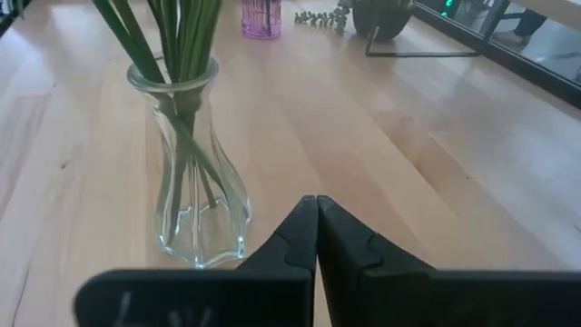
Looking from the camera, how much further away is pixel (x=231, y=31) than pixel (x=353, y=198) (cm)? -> approx. 23.6 cm
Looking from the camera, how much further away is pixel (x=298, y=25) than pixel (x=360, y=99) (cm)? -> approx. 16.1 cm
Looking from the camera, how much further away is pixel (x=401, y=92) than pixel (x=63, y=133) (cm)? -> approx. 10.6 cm
